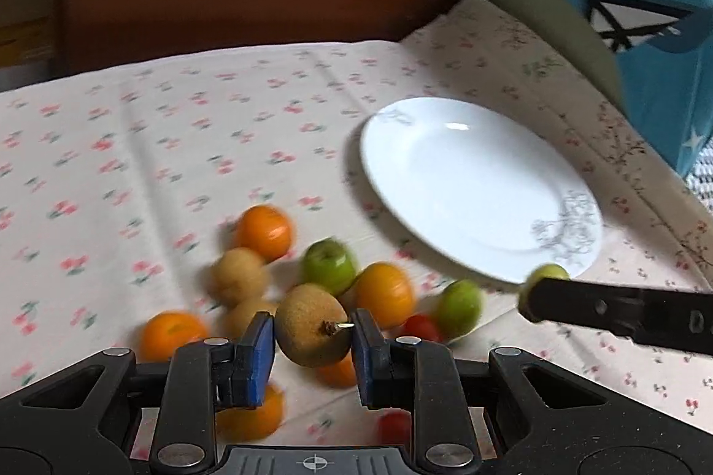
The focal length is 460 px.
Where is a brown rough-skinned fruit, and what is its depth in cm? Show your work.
Position in the image: (238, 279)
Edge pixels: (210, 286), (264, 266)
Span in pixels = √((264 - 210)² + (286 - 266)²) = 58 px
True span ≈ 2.9 cm
Distance from the camera = focal length × true span / span in pixels = 460 × 2.9 / 58 = 23.0 cm
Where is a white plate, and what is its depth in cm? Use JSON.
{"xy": [474, 184], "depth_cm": 33.9}
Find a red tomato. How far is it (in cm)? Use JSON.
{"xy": [419, 325], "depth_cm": 22.8}
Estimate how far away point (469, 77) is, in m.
0.448
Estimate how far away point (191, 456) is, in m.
0.061
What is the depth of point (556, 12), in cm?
37.9
